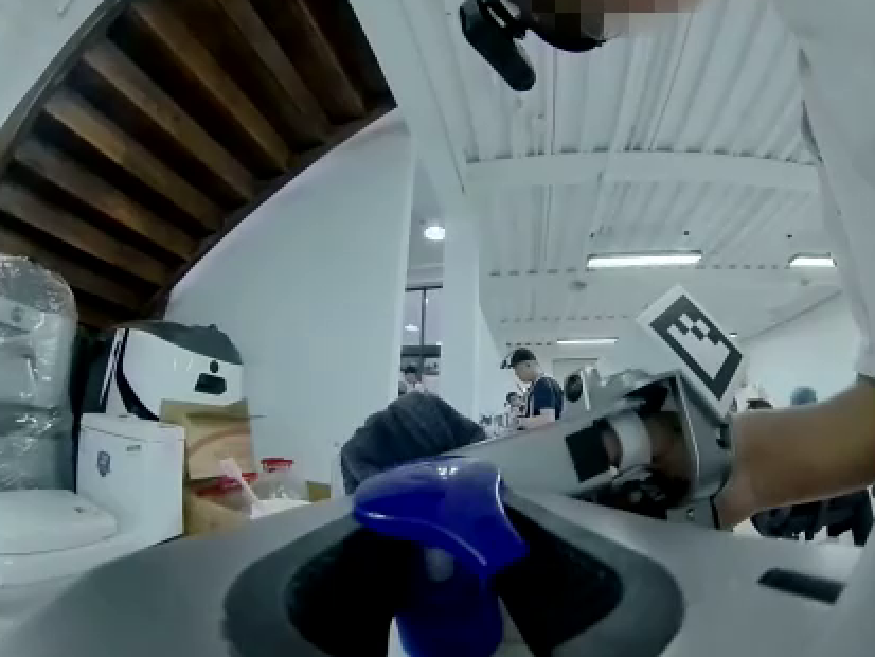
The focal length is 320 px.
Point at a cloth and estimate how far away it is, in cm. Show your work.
Location: (418, 424)
Edges: (342, 458), (456, 412)
Span in the image = sqrt((456 - 342)^2 + (458 - 412)^2) = 123 px
Physical span: about 5.6 cm
Depth = focal length * physical span / span in the image = 320 * 5.6 / 123 = 14.6 cm
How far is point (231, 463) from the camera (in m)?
0.328
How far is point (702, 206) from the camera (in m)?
2.406
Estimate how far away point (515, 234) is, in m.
3.147
